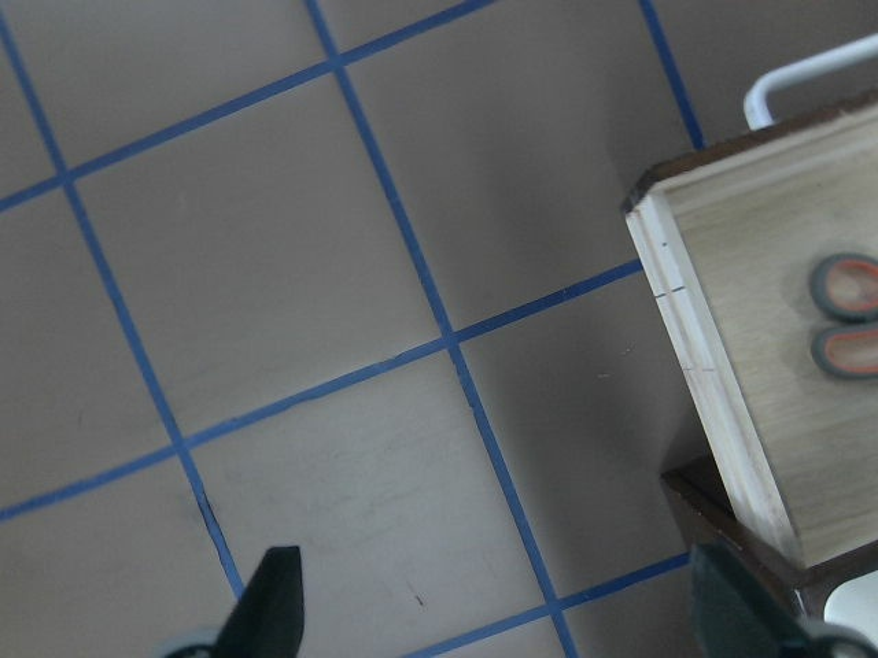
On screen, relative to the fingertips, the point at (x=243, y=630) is lower.
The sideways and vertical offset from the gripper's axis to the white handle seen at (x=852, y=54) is 226 mm to the right and 196 mm up.
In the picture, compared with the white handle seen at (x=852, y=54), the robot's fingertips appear lower.
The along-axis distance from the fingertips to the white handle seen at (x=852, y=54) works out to 228 mm.
